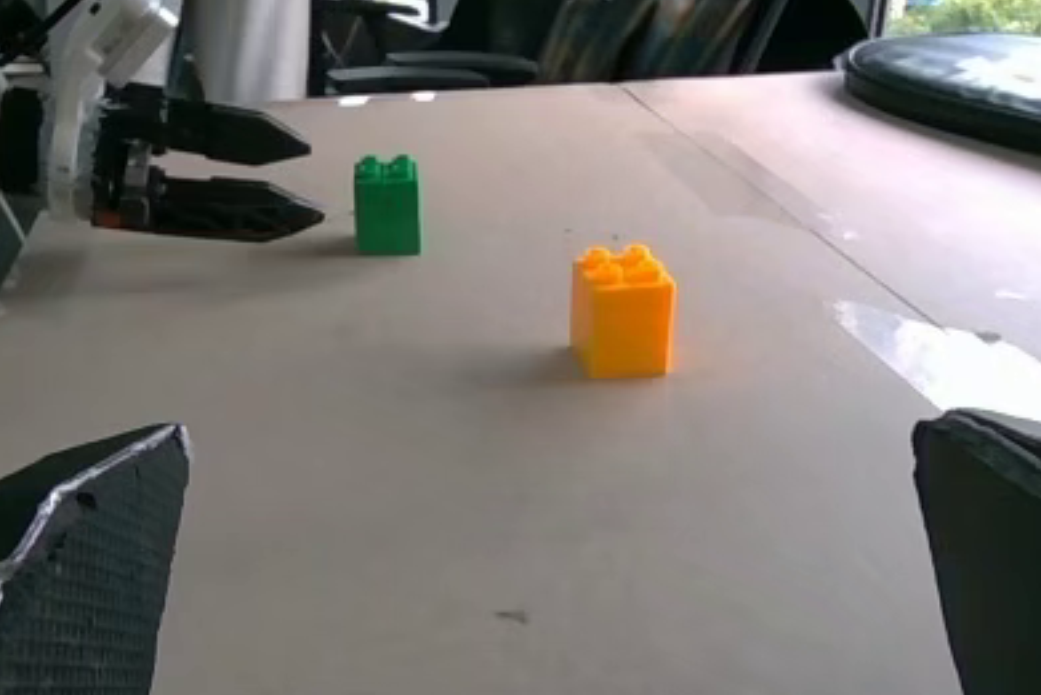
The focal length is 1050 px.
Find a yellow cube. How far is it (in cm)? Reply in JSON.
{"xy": [621, 288], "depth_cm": 37.3}
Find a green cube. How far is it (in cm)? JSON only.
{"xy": [384, 187], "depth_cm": 48.7}
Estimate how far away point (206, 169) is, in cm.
61.4
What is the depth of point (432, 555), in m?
0.297
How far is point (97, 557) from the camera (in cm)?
8.0
